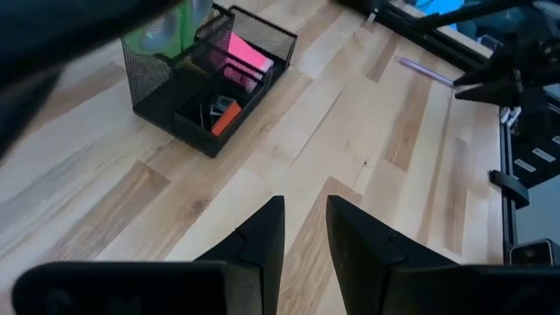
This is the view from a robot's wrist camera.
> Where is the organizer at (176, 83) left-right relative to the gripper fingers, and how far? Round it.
4 in left
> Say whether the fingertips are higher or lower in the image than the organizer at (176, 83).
lower
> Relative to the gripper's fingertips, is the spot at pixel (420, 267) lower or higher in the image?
lower
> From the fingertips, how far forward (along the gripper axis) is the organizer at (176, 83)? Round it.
7 in
